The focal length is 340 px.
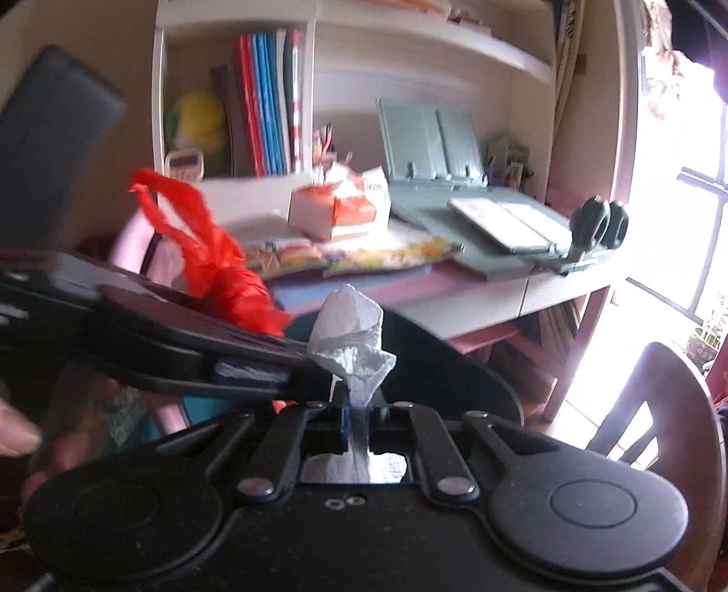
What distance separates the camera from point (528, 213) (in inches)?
24.35

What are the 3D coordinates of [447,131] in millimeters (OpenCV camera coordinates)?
(231, -466, 776)

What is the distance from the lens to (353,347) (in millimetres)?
124

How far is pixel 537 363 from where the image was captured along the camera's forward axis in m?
1.13

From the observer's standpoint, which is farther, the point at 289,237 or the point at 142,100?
the point at 142,100

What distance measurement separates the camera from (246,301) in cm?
16.8

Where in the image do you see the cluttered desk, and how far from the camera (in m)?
[523,287], 0.499 m

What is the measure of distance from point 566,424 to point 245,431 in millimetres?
1351

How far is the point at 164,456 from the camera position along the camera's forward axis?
60 millimetres

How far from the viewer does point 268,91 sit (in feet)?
1.63

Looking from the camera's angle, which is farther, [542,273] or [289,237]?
[542,273]

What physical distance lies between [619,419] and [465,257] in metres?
0.31

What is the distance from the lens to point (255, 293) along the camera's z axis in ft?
0.57

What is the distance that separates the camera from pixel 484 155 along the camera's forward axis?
942 millimetres

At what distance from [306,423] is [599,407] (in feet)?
5.14

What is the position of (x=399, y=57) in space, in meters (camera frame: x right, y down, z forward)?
(0.109, -0.684, 0.725)

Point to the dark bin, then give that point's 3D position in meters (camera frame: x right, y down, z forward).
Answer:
[455, 369], at (0.089, 0.055, 0.300)

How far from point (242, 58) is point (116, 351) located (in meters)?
0.60

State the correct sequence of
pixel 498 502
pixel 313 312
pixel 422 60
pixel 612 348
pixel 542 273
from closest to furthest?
pixel 498 502 → pixel 313 312 → pixel 542 273 → pixel 422 60 → pixel 612 348

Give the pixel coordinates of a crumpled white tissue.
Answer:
(351,337)

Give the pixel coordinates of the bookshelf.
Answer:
[273, 105]
